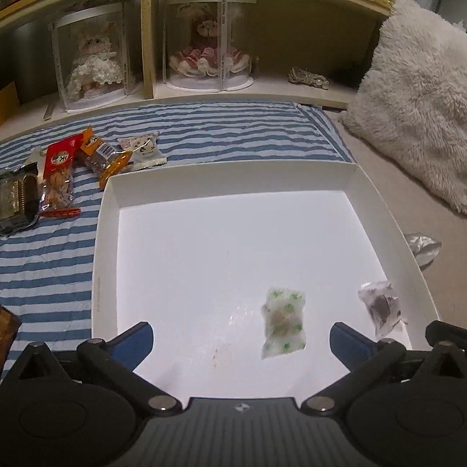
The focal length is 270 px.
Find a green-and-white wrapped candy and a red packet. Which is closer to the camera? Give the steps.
Green-and-white wrapped candy: pixel (283, 321), depth ≈ 23.1 cm
Red packet: pixel (59, 168), depth ≈ 27.3 cm
Depths: 23.1 < 27.3
Closer: green-and-white wrapped candy
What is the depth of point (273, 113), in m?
0.437
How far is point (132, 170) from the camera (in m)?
0.329
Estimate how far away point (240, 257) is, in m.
0.285
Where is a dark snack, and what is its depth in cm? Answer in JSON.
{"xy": [380, 308], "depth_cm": 26.0}
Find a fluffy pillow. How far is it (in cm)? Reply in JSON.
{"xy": [436, 104], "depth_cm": 31.3}
